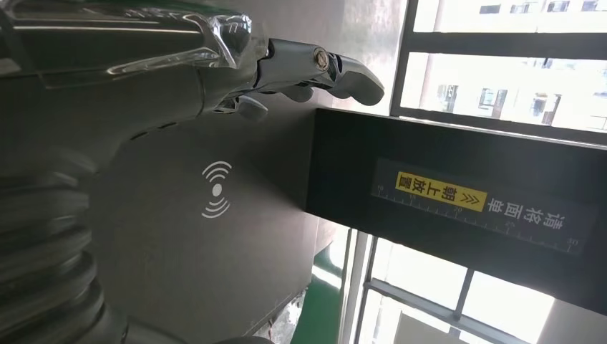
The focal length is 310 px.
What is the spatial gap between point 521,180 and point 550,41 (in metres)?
2.266

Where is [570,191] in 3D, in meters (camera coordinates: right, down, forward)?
(0.216, 0.018, 0.247)

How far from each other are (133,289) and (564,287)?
13.54 inches

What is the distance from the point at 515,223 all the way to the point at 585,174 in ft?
0.210

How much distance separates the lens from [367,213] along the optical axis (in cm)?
35.4

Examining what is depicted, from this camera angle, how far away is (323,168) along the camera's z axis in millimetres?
379

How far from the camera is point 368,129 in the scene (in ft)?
1.112

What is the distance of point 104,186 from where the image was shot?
17.9 cm

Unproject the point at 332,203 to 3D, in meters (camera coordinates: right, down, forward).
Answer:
(0.035, 0.042, 0.381)

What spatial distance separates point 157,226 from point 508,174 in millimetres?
292

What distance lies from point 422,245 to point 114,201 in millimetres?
283

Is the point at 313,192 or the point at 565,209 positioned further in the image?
the point at 313,192

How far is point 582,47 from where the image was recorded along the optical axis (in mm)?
1813

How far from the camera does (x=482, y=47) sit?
2156 millimetres

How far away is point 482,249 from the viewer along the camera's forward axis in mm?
290

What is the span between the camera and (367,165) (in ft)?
1.132

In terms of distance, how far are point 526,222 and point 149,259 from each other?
0.309 metres

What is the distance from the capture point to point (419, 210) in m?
0.318

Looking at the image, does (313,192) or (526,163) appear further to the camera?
(313,192)

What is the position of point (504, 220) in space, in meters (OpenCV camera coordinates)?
(0.181, 0.046, 0.276)
